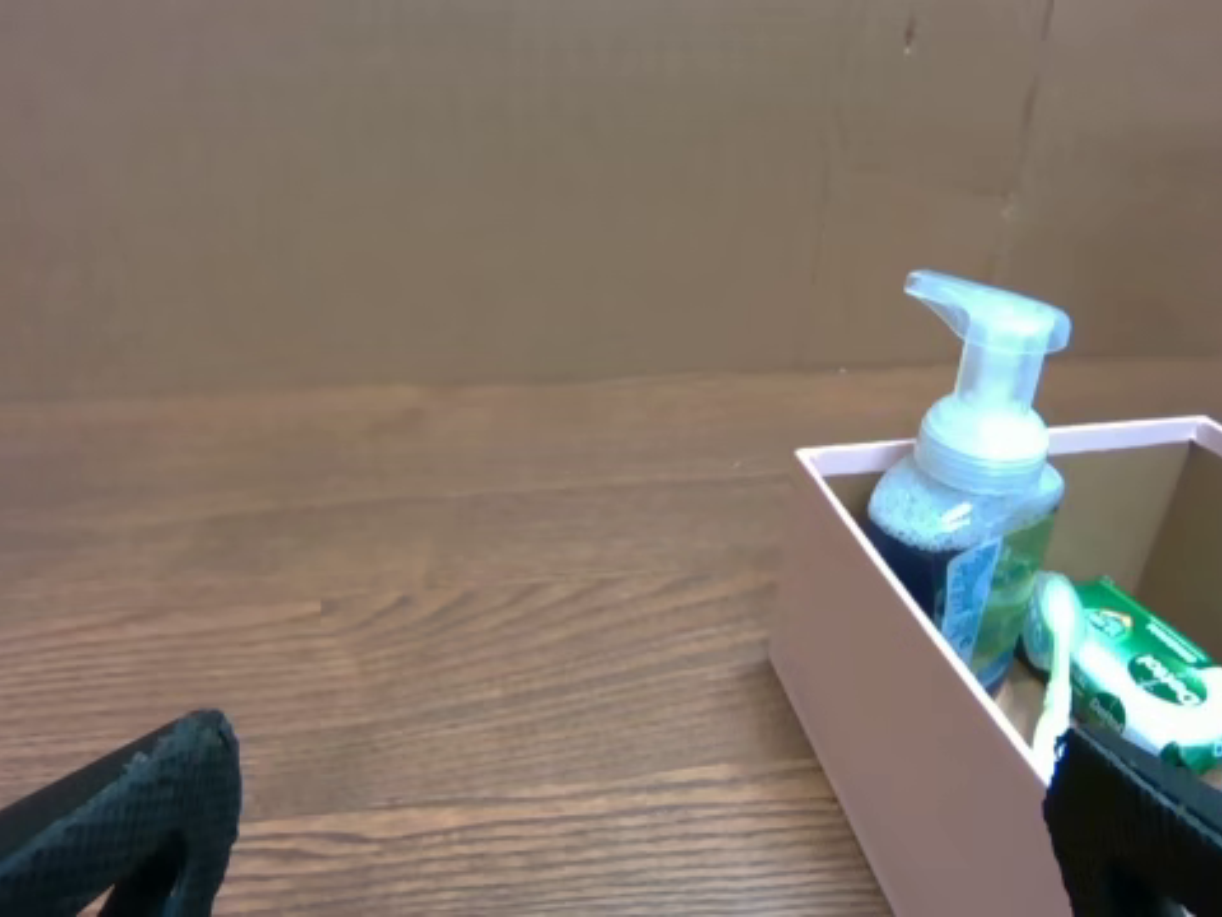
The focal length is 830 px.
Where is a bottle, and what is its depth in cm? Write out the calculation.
Location: (966, 497)
Edges: (888, 469), (1059, 498)
Size in the image = sqrt((1059 - 888)**2 + (498 - 469)**2) = 173 px
Physical size ~ 6.0 cm
Depth = focal length * physical size / size in the image = 830 * 6.0 / 173 = 28.8 cm
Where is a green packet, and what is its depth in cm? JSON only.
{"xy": [1151, 689], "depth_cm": 31.2}
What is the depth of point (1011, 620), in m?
0.315
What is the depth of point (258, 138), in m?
0.512
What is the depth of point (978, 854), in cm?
20.9
